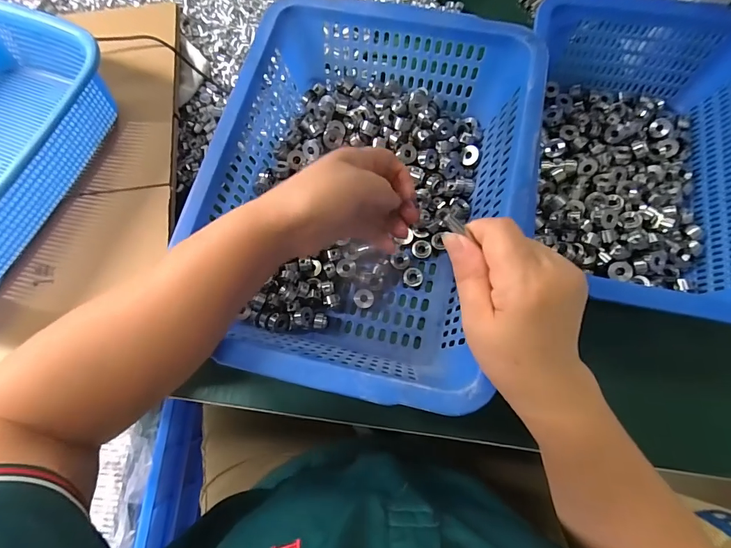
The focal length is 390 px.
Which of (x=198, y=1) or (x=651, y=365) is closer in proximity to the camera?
(x=651, y=365)

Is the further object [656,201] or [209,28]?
[209,28]

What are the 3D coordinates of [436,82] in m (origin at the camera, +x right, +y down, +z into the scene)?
(0.076, -0.207, 0.419)

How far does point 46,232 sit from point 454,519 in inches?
16.43

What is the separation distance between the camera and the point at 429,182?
1.303ft

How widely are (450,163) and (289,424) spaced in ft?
1.389

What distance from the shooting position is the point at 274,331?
1.218 feet

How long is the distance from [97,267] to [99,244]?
0.023m

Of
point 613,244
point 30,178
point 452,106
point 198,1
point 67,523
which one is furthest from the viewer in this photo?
point 198,1

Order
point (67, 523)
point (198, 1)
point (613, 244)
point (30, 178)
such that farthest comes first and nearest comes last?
point (198, 1) > point (613, 244) > point (30, 178) > point (67, 523)

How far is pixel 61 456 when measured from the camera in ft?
0.756

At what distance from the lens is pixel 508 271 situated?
0.226 metres

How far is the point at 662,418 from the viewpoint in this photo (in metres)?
0.379

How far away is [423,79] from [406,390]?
328 millimetres

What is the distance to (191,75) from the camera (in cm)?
44.1

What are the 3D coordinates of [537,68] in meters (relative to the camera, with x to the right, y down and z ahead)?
(0.153, -0.184, 0.351)

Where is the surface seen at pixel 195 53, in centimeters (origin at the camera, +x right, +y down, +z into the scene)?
(-19.9, -25.9, 44.4)

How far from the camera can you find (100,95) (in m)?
0.357

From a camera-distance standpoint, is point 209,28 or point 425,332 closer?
point 425,332

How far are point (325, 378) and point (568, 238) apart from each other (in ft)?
0.897

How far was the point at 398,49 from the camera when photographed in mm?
399

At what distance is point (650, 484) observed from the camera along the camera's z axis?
262mm

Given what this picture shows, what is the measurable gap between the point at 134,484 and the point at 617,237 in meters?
0.812
